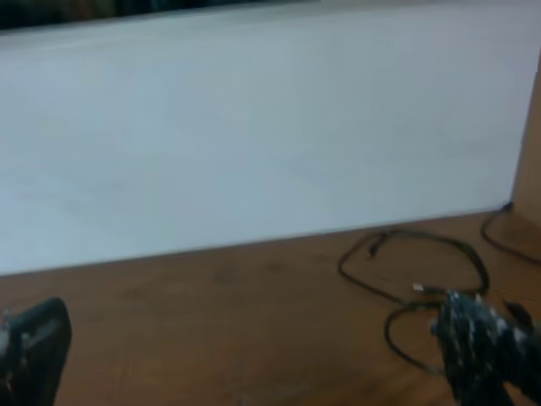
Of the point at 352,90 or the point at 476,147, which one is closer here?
the point at 352,90

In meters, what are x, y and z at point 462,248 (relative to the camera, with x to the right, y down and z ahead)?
(0.306, 0.073, 0.605)

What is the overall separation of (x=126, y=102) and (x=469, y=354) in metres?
0.551

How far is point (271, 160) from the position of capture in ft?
2.000

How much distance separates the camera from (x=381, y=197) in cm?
67.4

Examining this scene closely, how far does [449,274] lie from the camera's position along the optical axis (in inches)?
21.57

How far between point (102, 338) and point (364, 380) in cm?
33.0

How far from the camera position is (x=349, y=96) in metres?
0.586

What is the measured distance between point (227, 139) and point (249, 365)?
0.335 m

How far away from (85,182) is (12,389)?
563 mm

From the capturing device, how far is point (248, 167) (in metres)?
0.608

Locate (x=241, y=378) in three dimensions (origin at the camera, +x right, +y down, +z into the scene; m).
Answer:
(-0.032, 0.195, 0.405)

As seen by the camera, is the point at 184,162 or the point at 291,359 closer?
the point at 291,359

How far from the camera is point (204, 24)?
51.2cm

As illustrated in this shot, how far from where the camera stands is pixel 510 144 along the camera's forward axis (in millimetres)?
669

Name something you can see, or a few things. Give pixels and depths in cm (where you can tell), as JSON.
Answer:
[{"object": "black cables", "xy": [432, 290]}, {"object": "white wall", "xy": [204, 147], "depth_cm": 58.1}]

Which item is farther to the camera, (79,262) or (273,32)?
(79,262)

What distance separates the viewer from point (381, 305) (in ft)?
1.636
